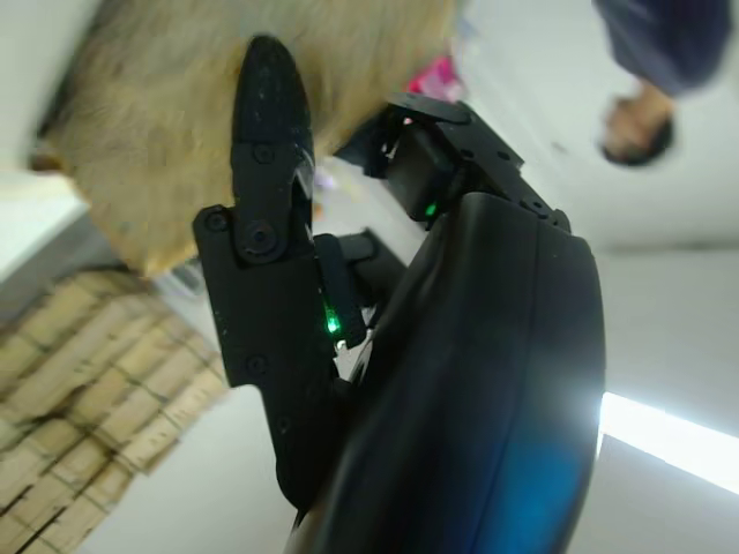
Q: Say the depth of the spot at pixel [290, 456].
(A) 1.5 inches
(B) 2.7 inches
(C) 0.9 inches
(D) 4.8 inches
A: B
Q: please estimate depth for the spot at pixel [286, 446]
(A) 1.3 inches
(B) 2.7 inches
A: B
